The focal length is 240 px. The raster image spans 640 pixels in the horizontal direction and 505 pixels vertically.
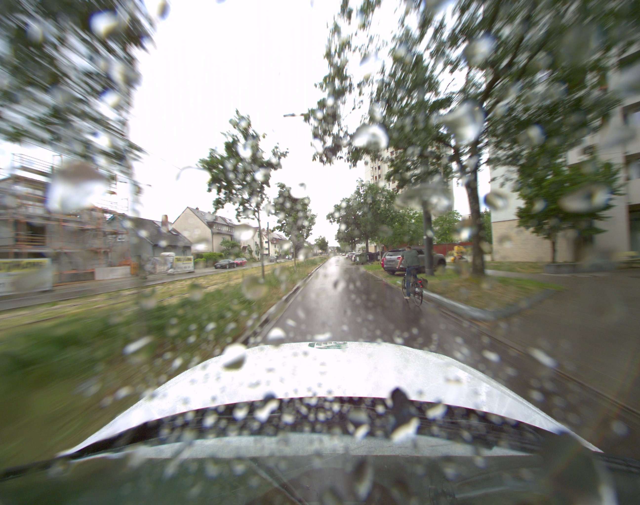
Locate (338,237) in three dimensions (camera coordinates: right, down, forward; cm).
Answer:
(337, -321, 5590)

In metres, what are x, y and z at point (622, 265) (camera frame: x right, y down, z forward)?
(14.10, 0.66, 11.34)

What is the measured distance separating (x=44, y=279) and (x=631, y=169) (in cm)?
3308

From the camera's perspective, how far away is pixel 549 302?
5855 mm

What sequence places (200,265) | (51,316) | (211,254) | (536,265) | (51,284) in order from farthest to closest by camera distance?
(211,254) > (200,265) > (51,284) > (536,265) > (51,316)

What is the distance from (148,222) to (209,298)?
39.5 meters

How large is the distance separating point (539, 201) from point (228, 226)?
56.5 meters

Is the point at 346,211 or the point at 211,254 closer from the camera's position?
the point at 346,211

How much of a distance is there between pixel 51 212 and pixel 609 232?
40990 mm

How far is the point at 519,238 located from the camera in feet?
56.5

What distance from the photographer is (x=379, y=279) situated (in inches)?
524

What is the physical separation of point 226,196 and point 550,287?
34.7 feet

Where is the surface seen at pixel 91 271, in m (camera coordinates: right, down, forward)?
(-21.60, 1.84, 22.20)

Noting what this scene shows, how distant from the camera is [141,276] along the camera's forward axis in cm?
2430

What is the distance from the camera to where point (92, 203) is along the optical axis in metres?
23.2

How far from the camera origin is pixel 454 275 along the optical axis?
10866mm

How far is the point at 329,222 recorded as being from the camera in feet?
108

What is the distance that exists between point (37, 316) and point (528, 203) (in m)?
19.6

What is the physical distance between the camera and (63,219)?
20685 mm

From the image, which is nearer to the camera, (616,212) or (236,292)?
(236,292)

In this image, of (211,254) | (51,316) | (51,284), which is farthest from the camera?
(211,254)

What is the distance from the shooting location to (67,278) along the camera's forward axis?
22.5m

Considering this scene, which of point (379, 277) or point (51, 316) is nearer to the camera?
point (51, 316)
